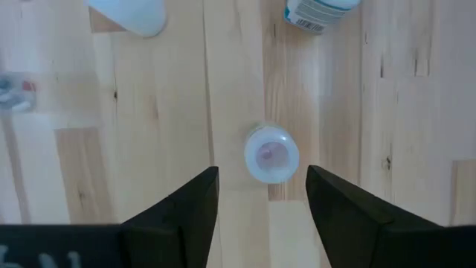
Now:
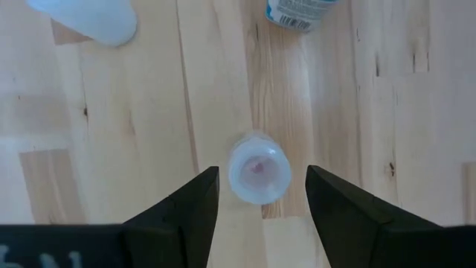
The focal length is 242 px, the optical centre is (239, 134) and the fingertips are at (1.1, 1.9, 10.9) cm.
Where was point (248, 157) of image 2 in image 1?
[263, 142]
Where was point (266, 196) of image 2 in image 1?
[275, 176]
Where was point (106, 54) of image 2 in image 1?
[136, 44]
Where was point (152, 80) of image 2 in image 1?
[176, 71]
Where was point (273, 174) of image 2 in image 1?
[283, 158]
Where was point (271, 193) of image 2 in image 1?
[280, 175]
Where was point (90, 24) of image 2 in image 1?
[131, 19]
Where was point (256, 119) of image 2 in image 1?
[269, 110]
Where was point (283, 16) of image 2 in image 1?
[300, 19]
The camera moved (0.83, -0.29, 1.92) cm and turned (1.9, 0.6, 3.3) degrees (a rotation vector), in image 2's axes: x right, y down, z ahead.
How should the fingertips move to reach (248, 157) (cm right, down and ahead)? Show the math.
In image 1: (263, 142)
Lens distortion: small
Corrected for the turn = (263, 142) rotated by (-1.9, -0.6, -3.3) degrees = (261, 149)
Parallax in x = 261 - 248 = 13 px
Pixels from centre = 261 - 239 = 22 px
Depth = (focal length · move right - pixels from centre · move ahead) / parallax = (242 · 0.83 - 22 · 1.92) / 13 = (200.86 - 42.24) / 13 = 158.62 / 13 = 12.2 cm
Right of the camera = (x - centre x) · depth / focal length = (248 - 239) · 12.2 / 242 = 0.5 cm
Down from the camera = (y - centre y) · depth / focal length = (157 - 134) · 12.2 / 242 = 1.2 cm
Offset = (right, down, depth) - fingertips = (0.5, 1.2, 12.2) - (1.1, 1.9, 10.9) = (-0.6, -0.7, 1.3) cm
If I closed now, would that point be between the fingertips? maybe
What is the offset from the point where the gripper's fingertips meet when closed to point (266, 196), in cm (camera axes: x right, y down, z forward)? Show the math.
In image 1: (275, 176)
Lens distortion: small
Corrected for the turn = (275, 176) rotated by (-1.9, -0.6, -3.3) degrees = (275, 182)
Parallax in y = 182 - 196 = -14 px
Pixels from centre = 182 - 134 = 48 px
Depth = (focal length · move down - pixels from centre · move ahead) / parallax = (242 · (-0.29) - 48 · 1.92) / (-14) = (-70.18 - 92.16) / (-14) = -162.34 / (-14) = 11.6 cm
Right of the camera = (x - centre x) · depth / focal length = (266 - 239) · 11.6 / 242 = 1.3 cm
Down from the camera = (y - centre y) · depth / focal length = (196 - 134) · 11.6 / 242 = 3.0 cm
Offset = (right, down, depth) - fingertips = (1.3, 3.0, 11.6) - (1.1, 1.9, 10.9) = (0.2, 1.1, 0.7) cm
If I closed now, would that point be between the fingertips? maybe
